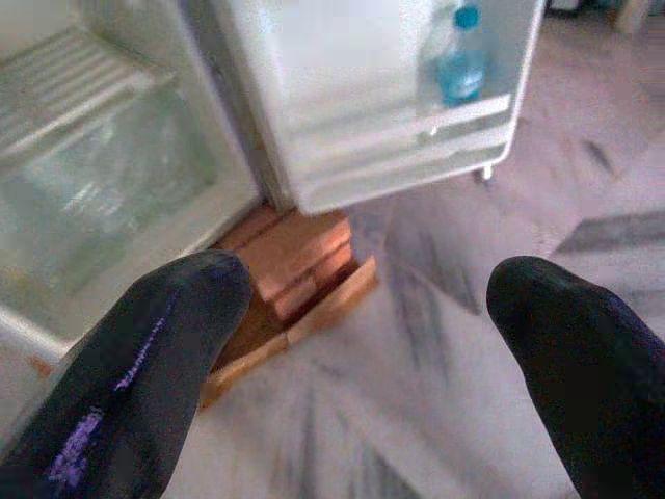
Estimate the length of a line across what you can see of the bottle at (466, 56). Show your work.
Real size ≈ 6.0 cm
Edges: (441, 56), (484, 56)
Size in pixels = 484 − 441 = 43 px
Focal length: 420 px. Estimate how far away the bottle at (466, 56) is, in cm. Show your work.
Distance from the camera = focal length × real size / size in pixels = 420 × 6.0 / 43 = 58.6 cm
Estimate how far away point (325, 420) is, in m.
0.80
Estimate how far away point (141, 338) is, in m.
0.06
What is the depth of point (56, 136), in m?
0.58
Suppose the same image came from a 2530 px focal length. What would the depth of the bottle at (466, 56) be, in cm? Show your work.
Distance from the camera = focal length × real size / size in pixels = 2530 × 6.0 / 43 = 353.0 cm
